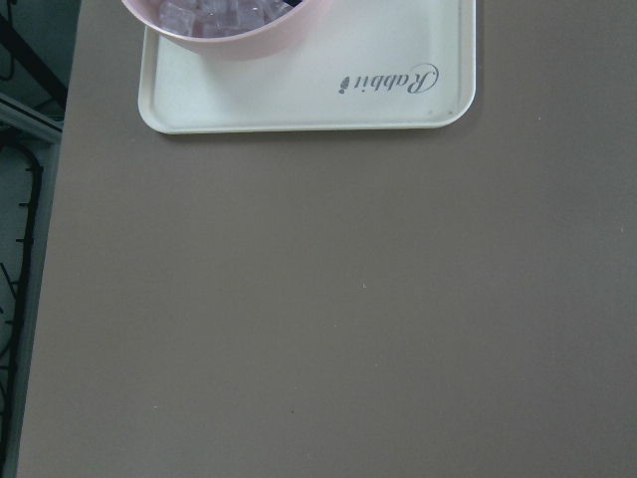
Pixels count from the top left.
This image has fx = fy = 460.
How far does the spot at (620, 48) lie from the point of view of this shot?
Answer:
38.6 centimeters
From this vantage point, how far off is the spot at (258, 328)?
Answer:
40.6 centimeters
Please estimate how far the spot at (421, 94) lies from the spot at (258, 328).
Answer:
24.9 centimeters
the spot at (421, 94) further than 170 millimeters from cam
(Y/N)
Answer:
Y
